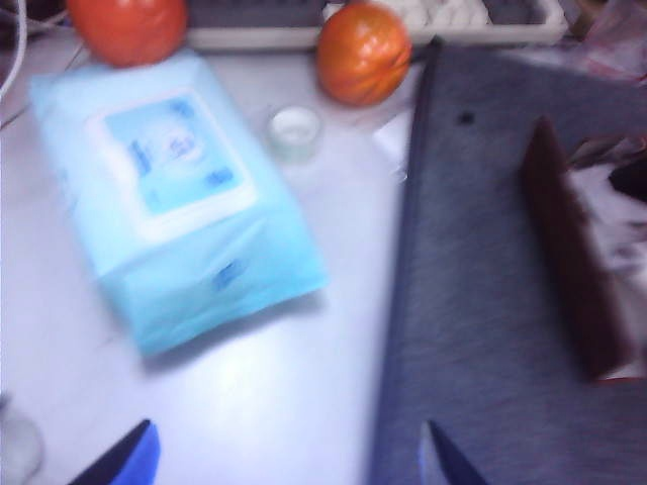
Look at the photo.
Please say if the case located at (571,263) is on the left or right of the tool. Pretty sure it's right.
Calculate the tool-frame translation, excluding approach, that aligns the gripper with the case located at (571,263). Move 15.4 cm to the right and 6.8 cm down.
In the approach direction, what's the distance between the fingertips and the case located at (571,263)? Still 17.9 cm.
